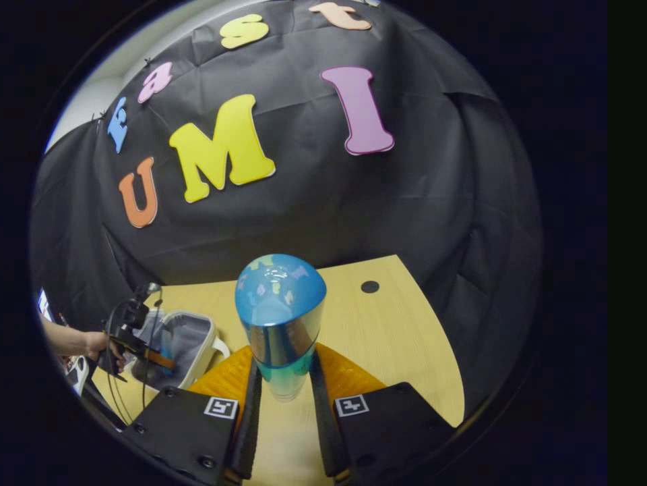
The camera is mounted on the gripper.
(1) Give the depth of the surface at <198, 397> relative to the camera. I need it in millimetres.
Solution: Roughly 56 millimetres
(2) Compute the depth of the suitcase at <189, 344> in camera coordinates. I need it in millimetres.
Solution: Roughly 461 millimetres
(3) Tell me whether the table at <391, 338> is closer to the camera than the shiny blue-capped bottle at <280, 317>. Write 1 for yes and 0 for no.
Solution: 0
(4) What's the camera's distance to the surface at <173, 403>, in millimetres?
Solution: Roughly 48 millimetres
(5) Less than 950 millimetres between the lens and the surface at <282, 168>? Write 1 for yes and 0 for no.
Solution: 1
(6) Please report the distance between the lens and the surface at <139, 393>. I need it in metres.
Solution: Roughly 0.30 metres
